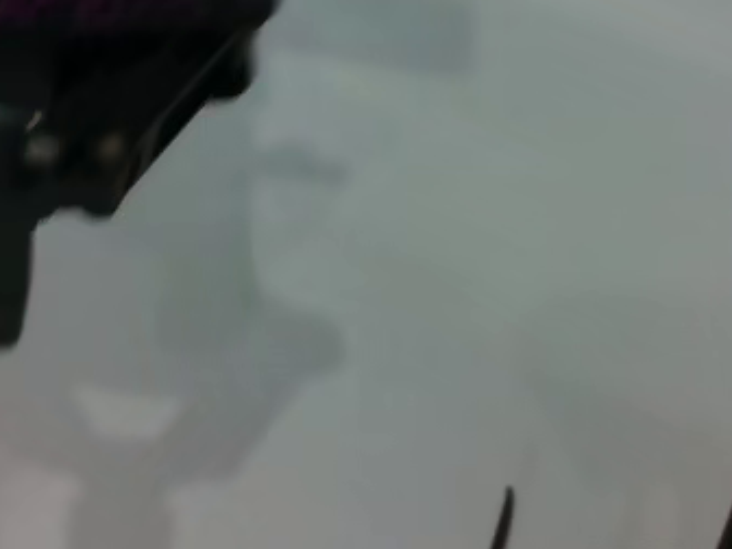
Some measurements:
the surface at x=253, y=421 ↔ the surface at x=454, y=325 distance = 2.9 in
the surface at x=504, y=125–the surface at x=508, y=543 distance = 6.4 in
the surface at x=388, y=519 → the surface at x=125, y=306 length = 3.6 in
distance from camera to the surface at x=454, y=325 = 15.6 in
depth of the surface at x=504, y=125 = 18.1 in
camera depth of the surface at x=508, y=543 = 14.0 in
